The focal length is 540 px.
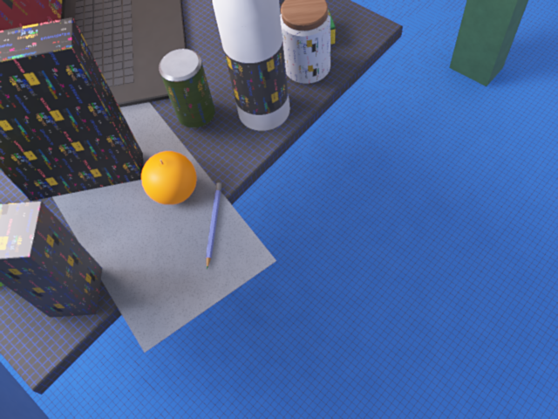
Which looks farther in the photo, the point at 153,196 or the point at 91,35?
the point at 91,35

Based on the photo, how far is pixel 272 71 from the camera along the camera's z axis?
2.619ft

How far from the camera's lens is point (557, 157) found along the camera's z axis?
185.2cm

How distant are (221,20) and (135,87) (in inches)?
11.73

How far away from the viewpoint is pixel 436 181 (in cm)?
184.6

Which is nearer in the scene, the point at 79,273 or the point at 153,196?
the point at 79,273

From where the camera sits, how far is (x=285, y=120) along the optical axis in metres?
0.913

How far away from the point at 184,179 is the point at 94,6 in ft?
1.658

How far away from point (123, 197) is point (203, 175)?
13.1 cm

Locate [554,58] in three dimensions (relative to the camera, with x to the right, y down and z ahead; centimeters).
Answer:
(104.5, -57.5, 206.9)

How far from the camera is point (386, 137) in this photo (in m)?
1.952

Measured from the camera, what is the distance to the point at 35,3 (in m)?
0.989

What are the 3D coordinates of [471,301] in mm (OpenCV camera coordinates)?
(576, 276, 1630)

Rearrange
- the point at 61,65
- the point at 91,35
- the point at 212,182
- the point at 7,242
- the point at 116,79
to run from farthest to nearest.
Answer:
1. the point at 91,35
2. the point at 116,79
3. the point at 212,182
4. the point at 61,65
5. the point at 7,242

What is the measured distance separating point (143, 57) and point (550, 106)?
5.118 feet

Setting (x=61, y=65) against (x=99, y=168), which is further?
(x=99, y=168)

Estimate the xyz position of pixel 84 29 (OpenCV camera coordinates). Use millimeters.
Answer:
(-375, -346, 1047)

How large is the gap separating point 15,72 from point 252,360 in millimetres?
1152

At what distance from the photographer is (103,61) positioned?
3.279 feet

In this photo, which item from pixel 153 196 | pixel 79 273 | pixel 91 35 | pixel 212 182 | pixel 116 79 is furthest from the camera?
pixel 91 35

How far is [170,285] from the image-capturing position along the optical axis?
0.781 meters

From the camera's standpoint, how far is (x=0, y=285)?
79.6cm

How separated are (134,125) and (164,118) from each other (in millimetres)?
52
